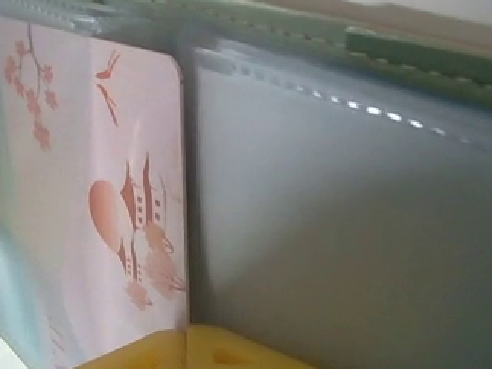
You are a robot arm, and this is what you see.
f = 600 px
Q1. After a 1cm push forward along its pointing axis, is the end effector still shy of the pale VIP card seen at 93,109?
A1. Yes.

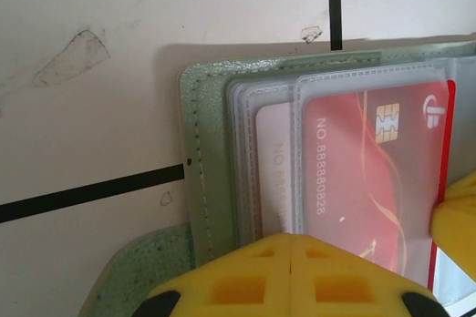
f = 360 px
Q2. After a 1cm push forward along its pointing axis, is the end effector still shy of the red chip card seen at 377,143?
A2. Yes.

